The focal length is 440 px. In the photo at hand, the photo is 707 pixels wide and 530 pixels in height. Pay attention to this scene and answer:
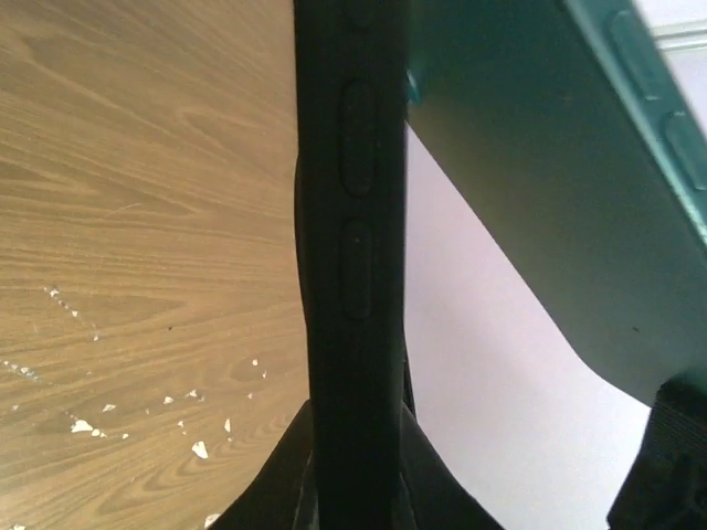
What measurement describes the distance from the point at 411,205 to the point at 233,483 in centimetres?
53.4

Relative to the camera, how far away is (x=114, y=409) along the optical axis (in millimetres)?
282

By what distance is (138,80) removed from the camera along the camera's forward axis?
0.28 m

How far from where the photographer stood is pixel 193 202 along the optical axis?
0.34m

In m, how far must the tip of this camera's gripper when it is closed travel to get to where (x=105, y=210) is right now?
0.24

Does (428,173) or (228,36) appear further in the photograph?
(428,173)

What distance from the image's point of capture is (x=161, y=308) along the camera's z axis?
31.4 centimetres

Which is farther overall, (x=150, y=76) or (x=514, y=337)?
(x=514, y=337)

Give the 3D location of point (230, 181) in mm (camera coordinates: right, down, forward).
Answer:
(-104, -76, 371)

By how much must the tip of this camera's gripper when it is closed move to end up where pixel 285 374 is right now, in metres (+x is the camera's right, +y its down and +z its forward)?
(-0.072, 0.079, 0.373)

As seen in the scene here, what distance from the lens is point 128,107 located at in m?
0.28

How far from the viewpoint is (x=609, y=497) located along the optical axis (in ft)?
2.15

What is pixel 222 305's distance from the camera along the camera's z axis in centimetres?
37.2

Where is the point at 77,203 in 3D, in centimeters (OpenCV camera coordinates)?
(-16.2, -3.9, 25.3)

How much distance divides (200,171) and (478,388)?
0.58 m

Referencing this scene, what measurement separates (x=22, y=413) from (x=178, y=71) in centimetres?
24.3

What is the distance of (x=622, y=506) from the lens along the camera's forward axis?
13.1 centimetres

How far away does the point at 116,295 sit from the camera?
0.28 meters

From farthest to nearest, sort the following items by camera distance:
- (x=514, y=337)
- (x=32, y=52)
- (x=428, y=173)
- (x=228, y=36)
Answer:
1. (x=428, y=173)
2. (x=514, y=337)
3. (x=228, y=36)
4. (x=32, y=52)

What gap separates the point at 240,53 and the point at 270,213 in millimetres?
143

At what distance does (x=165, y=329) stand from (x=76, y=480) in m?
0.11

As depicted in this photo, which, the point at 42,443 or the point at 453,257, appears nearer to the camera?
the point at 42,443

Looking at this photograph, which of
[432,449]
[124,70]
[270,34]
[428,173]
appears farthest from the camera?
[428,173]

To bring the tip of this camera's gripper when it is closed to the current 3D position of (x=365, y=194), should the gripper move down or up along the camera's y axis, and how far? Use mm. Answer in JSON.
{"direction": "up", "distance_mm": 43}

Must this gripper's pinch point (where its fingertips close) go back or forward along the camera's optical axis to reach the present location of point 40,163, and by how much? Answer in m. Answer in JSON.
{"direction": "forward", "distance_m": 0.138}

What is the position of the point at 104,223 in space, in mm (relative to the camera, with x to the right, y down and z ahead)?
(-155, -29, 269)

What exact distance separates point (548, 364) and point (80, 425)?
643 mm
